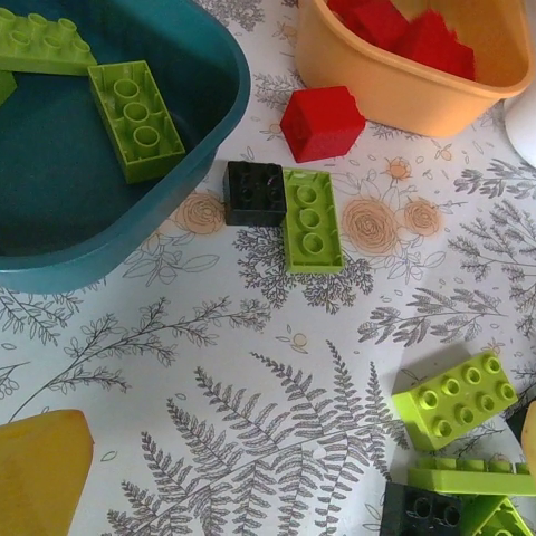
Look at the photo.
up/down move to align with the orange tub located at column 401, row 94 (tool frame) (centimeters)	up 5.1
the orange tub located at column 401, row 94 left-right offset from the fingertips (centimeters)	right 6.3
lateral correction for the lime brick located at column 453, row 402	right
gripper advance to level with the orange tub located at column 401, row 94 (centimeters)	22.7
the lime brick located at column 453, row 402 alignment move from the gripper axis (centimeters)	right 8.1 / down 9.3
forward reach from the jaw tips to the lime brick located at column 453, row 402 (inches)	4.2
